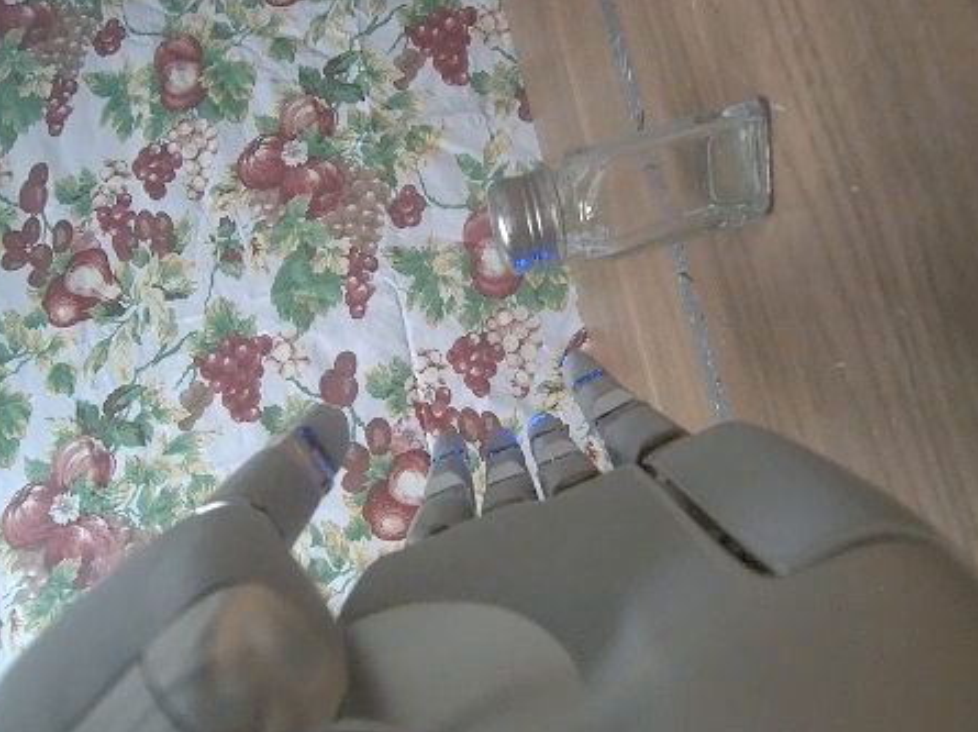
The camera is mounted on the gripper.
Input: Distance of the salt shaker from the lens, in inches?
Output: 6.8 in.
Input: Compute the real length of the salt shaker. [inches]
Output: 4.0 in.
